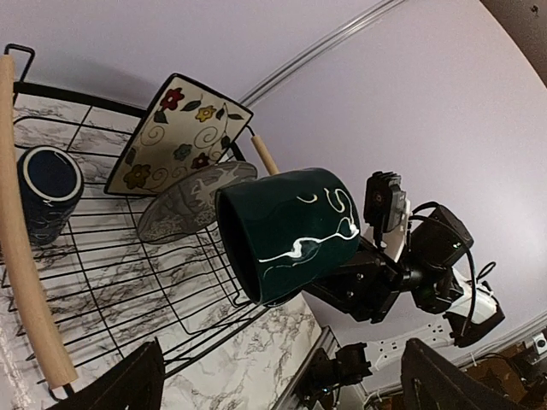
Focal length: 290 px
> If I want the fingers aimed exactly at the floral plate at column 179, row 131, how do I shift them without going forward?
left by 156 millimeters, up by 23 millimeters
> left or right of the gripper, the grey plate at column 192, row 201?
left
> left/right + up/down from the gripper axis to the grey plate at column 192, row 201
left by 139 millimeters, down by 85 millimeters
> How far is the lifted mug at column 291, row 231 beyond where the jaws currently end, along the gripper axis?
97 millimeters
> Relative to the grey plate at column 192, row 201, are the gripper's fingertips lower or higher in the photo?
lower
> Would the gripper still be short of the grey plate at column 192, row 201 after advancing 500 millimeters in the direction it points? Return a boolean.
false
